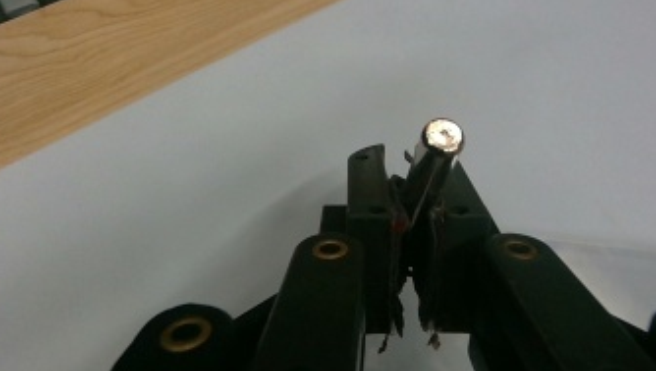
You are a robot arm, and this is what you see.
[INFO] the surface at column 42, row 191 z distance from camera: 5.3 inches
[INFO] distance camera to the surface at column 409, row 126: 5.7 inches
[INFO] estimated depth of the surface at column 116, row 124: 5.8 inches
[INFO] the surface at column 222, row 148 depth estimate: 5.6 inches
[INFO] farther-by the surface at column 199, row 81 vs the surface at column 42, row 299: 1.3 inches
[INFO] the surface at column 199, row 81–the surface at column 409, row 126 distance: 3.0 inches
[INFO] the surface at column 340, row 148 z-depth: 5.6 inches
